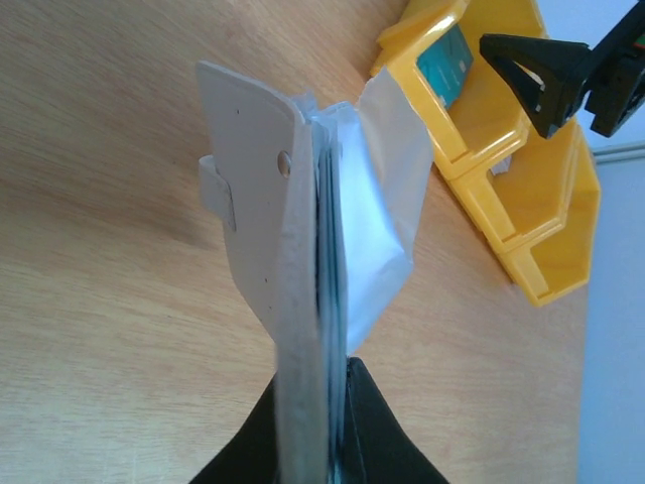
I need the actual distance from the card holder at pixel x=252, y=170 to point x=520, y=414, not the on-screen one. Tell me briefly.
Roughly 542 millimeters.
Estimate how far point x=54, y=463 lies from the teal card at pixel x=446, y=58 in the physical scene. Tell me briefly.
Roughly 405 millimeters.
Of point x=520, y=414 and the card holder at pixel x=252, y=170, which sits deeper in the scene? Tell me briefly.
Point x=520, y=414, by depth.
